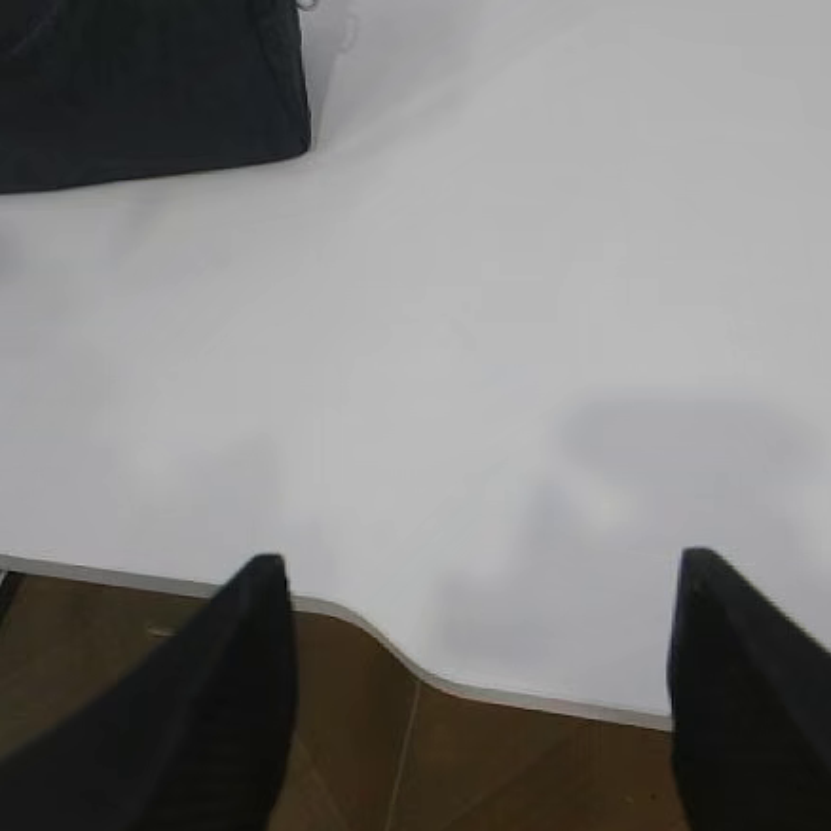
* **hand-cam up/down offset from the gripper's centerline to the bag at pixel column 2, row 95 (cm; use signs: + is down):** -2.9
* **the bag at pixel column 2, row 95 depth value (cm):** 45.5
* **the bag at pixel column 2, row 95 sideways correction (cm; positive means right):** -22.2
